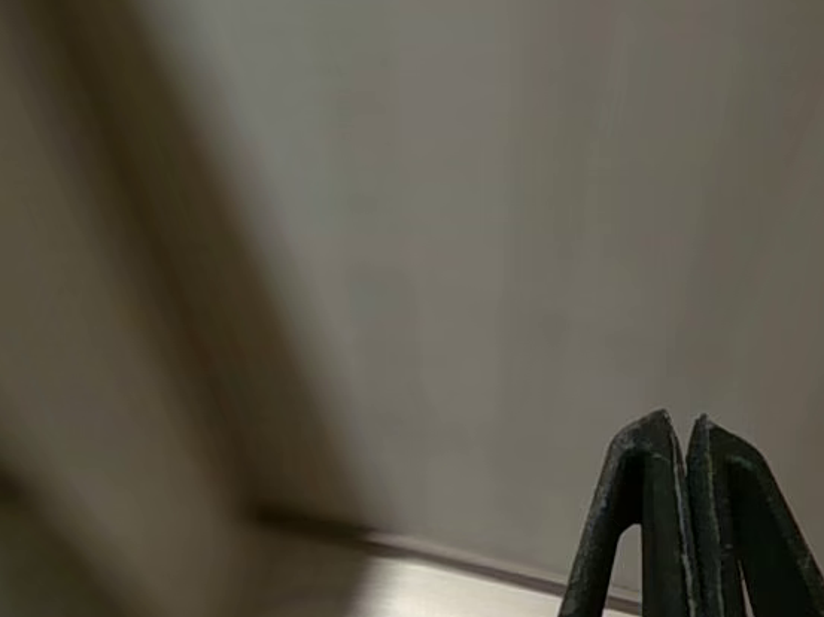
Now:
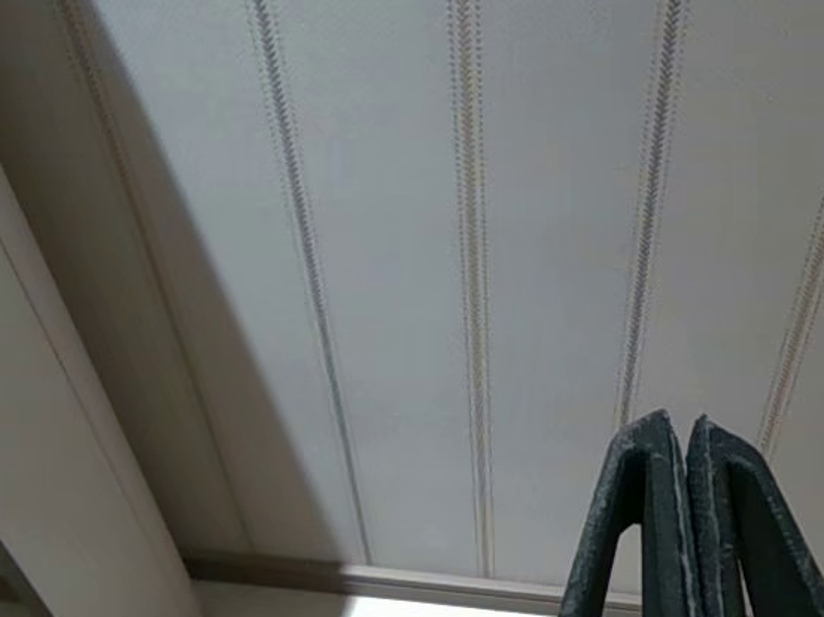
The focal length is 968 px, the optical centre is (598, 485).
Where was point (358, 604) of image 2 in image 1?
[383, 568]
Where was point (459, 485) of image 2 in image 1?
[484, 512]
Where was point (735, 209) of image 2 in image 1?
[758, 405]
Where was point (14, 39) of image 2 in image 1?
[138, 162]
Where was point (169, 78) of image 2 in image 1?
[275, 216]
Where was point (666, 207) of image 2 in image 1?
[699, 391]
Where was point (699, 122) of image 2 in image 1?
[738, 349]
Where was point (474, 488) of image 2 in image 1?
[496, 516]
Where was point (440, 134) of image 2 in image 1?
[511, 306]
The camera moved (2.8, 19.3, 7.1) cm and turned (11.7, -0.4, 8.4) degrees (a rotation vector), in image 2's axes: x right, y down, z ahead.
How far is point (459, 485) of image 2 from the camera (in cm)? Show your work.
In image 1: (484, 512)
Lens distortion: small
Without the rotation = (484, 512) rotated by (-11.7, 0.4, -8.4) degrees = (508, 730)
Disparity in y = 730 − 485 = 245 px
Pixels from centre = 730 − 485 = 245 px
Depth = (focal length × move down − pixels from centre × move ahead) / disparity = (968 × 19.3 − 245 × 7.1) / 245 = (18682.4 − 1739.5) / 245 = 16942.9 / 245 = 69.2 cm
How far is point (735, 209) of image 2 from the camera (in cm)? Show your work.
In image 1: (758, 405)
Lens distortion: small
Without the rotation = (758, 405) rotated by (-11.7, 0.4, -8.4) degrees = (766, 580)
Disparity in y = 580 − 209 = 371 px
Pixels from centre = 580 − 485 = 95 px
Depth = (focal length × move down − pixels from centre × move ahead) / disparity = (968 × 19.3 − 95 × 7.1) / 371 = (18682.4 − 674.5) / 371 = 18007.9 / 371 = 48.5 cm
